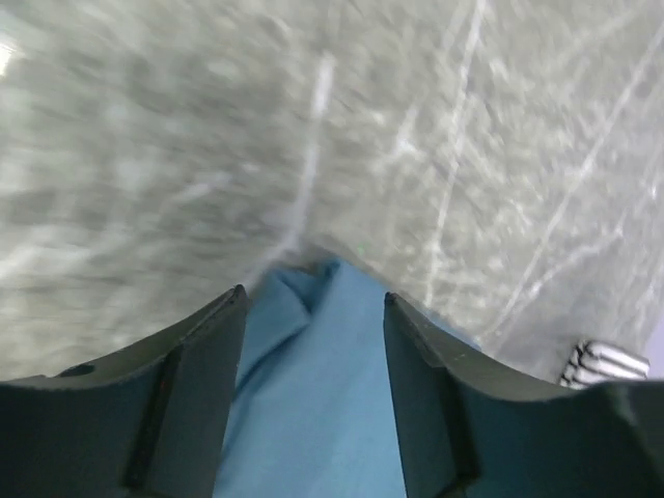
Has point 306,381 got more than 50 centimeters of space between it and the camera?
no

